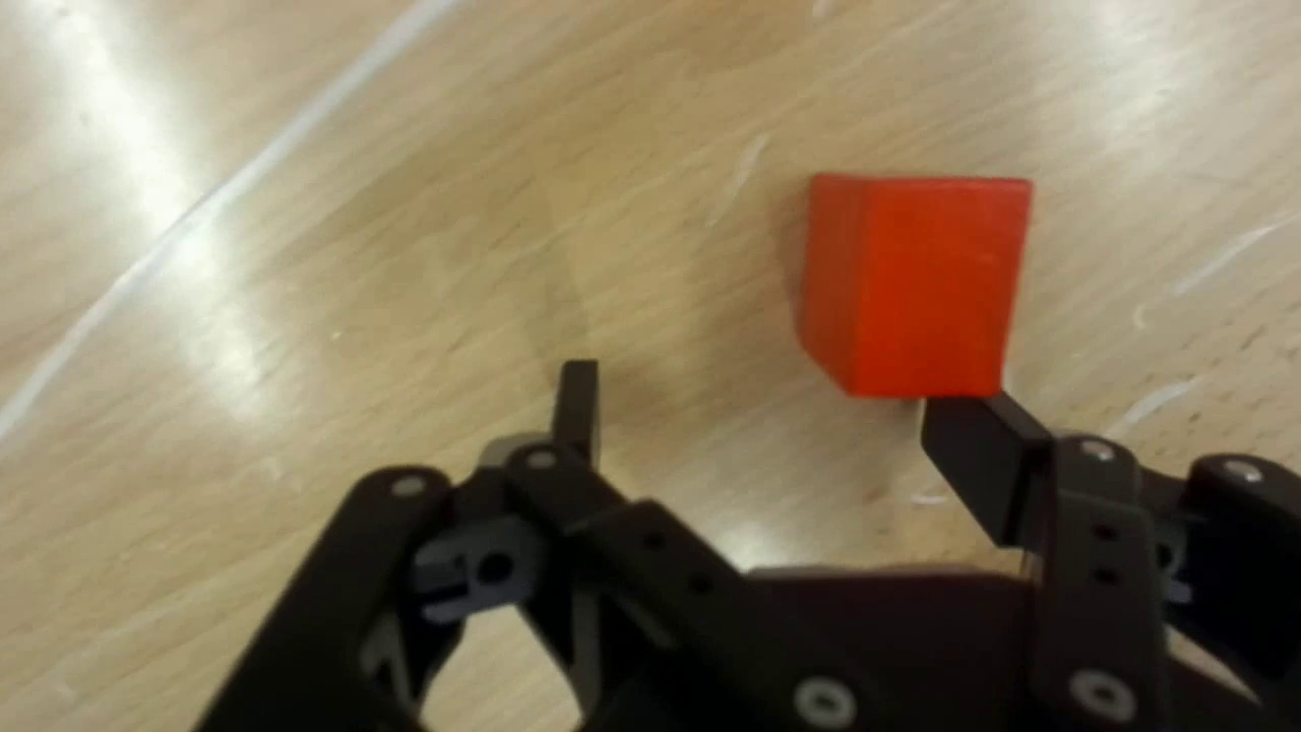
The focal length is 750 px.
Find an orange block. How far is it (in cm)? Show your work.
Position in the image: (915, 237)
Endpoints: (910, 396), (918, 179)
Apparent size = √((918 − 910)² + (396 − 179)²) = 217 px
True size ≈ 3.6 cm
Depth = focal length × true size / apparent size = 750 × 3.6 / 217 = 12.4 cm
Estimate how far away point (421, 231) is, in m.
0.161
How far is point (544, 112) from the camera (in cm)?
15.6
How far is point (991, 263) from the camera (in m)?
0.119
